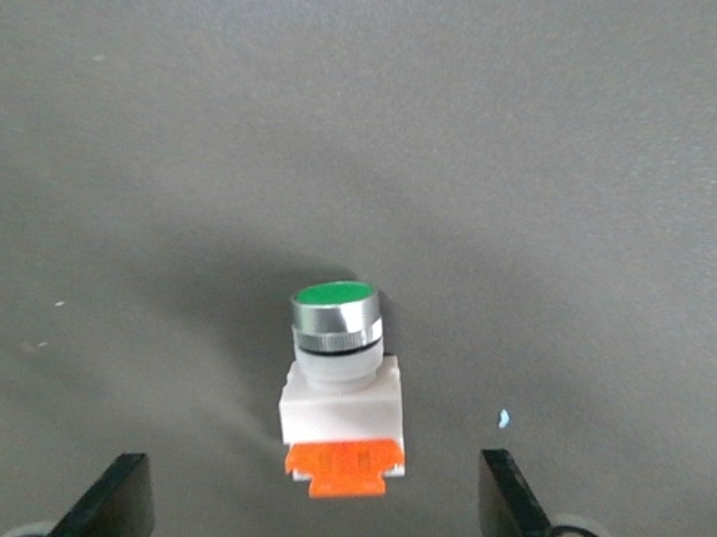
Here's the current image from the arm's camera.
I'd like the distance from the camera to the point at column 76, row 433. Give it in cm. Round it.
Maybe 21 cm.

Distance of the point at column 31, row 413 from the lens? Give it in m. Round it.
Around 0.21 m.

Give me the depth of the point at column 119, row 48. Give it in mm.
Its depth is about 173 mm.

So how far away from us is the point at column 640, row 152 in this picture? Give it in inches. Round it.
Depth: 7 in.

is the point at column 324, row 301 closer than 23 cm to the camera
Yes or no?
yes

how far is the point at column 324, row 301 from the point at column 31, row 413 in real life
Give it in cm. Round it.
It comes to 12 cm.

